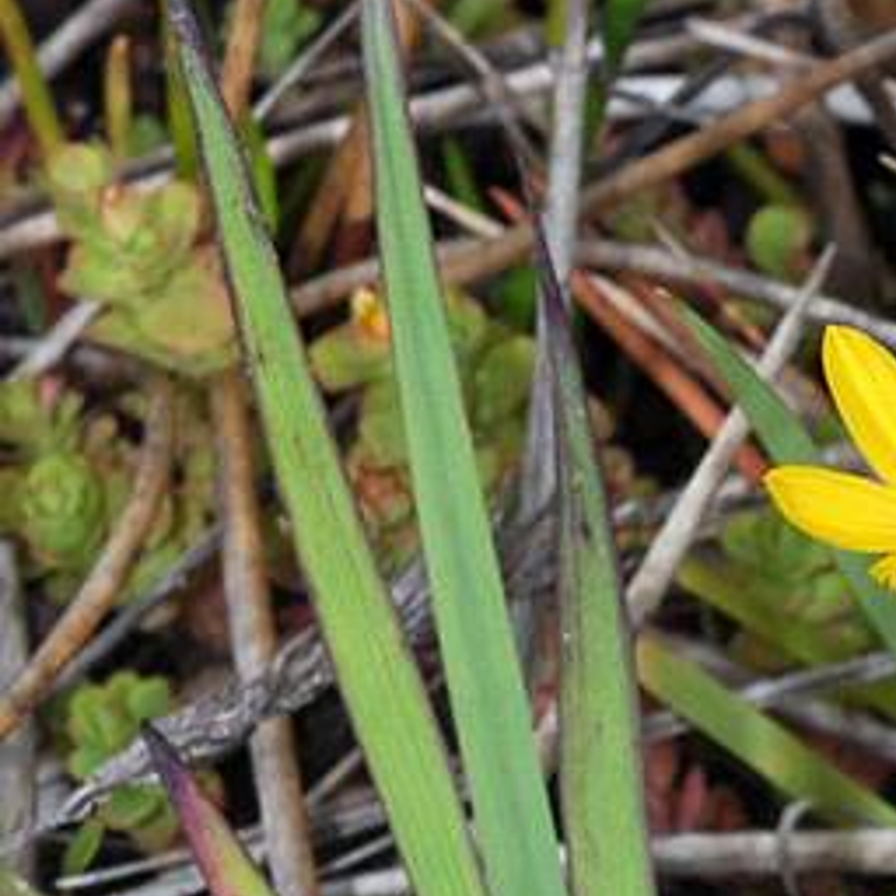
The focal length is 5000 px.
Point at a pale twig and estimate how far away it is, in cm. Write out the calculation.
Pixel: (708, 477)
Edge pixels: (631, 621), (827, 260)
Size in the image = sqrt((827 - 631)**2 + (621 - 260)**2) = 411 px
True size ~ 3.2 cm
Distance from the camera = focal length * true size / size in the image = 5000 * 3.2 / 411 = 38.9 cm
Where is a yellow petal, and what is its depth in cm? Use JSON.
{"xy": [848, 509], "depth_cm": 30.7}
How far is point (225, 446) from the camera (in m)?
0.417
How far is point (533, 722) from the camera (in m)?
0.336
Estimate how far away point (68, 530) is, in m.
0.413
